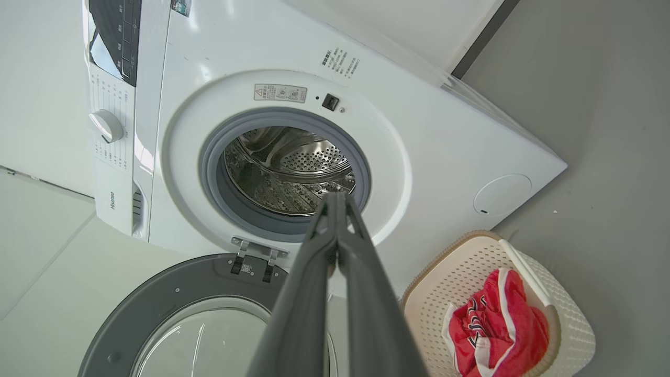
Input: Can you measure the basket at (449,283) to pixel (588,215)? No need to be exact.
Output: Measured point to point, the basket at (449,283) and pixel (588,215) are 29 centimetres apart.
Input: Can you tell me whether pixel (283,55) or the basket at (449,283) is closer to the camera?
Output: Comparing pixel (283,55) and the basket at (449,283), the smaller distance from the camera belongs to pixel (283,55).
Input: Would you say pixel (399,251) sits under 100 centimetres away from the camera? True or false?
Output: true
